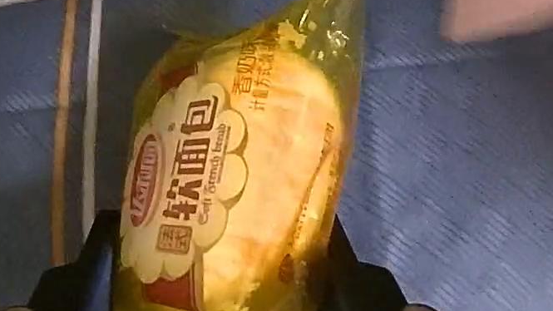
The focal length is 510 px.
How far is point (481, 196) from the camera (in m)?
0.126
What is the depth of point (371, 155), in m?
0.135
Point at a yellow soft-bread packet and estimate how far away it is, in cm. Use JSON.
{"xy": [244, 124], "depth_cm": 9.5}
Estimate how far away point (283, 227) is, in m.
0.090
